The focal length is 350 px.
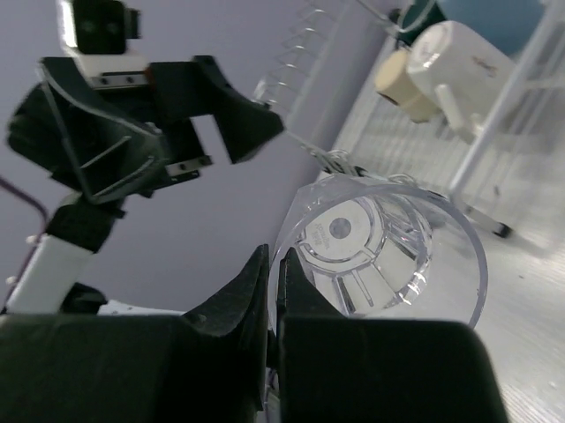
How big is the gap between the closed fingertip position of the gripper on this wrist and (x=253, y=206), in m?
0.705

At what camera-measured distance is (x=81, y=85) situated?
226 mm

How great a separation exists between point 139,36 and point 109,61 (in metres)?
0.038

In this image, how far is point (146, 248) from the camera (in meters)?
0.790

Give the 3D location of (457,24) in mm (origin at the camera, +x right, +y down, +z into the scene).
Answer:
(170, -187, 345)

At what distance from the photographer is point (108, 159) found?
22.9cm

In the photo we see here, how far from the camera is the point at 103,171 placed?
0.233 meters

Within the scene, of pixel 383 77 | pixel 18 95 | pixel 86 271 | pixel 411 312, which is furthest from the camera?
pixel 86 271

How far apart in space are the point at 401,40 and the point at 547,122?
0.746 ft

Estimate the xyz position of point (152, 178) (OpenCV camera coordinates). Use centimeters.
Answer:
(-8.3, -1.9, 21.0)

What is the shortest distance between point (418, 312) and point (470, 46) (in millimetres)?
293

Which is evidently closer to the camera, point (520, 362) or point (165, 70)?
point (165, 70)

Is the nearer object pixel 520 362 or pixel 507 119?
pixel 520 362

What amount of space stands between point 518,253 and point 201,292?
2.284 ft

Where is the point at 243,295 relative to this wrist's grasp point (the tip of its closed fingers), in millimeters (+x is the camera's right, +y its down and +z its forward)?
(-6, 3, -61)

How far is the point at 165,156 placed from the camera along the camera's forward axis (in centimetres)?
19.3

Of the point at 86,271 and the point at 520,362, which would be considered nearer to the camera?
the point at 520,362

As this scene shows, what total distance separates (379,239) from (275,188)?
0.670m

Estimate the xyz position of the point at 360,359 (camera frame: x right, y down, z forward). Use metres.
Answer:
(0.006, 0.014, 0.031)

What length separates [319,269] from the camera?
7.65 inches

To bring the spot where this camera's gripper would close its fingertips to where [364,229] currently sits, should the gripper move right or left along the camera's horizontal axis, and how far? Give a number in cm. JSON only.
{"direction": "right", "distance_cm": 4.7}

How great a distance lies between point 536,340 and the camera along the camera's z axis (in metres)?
0.316

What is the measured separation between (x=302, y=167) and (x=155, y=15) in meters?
0.450

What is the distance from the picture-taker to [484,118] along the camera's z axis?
367 mm

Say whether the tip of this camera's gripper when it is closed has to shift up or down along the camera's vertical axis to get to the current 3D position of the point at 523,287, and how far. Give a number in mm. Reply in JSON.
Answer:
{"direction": "down", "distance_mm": 60}

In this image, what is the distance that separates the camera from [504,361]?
0.332m

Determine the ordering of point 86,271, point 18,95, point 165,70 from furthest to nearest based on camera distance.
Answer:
point 86,271
point 18,95
point 165,70
